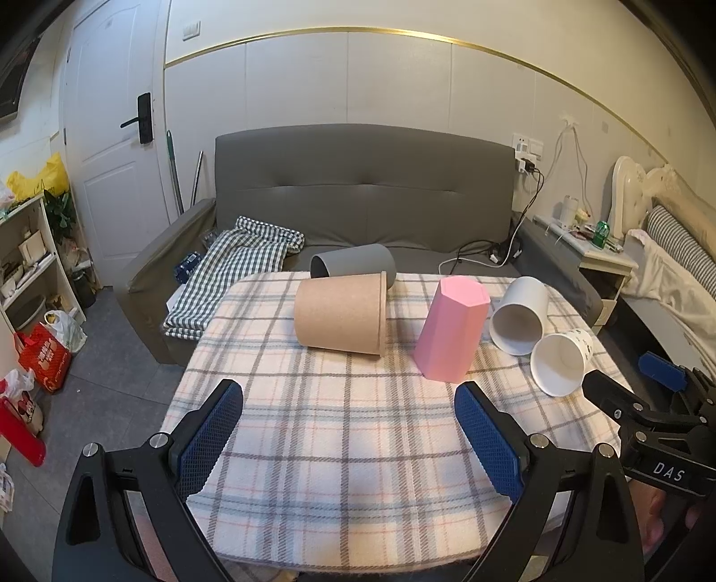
After a horizontal flip of the picture, would the brown paper cup seen at (339, 314) sit further to the right or left than the plain white cup seen at (518, 320)?
Answer: right
If the robot pushed the plain white cup seen at (518, 320) sideways toward the brown paper cup seen at (339, 314), would it push to the left or right, as seen by the camera?
Answer: left
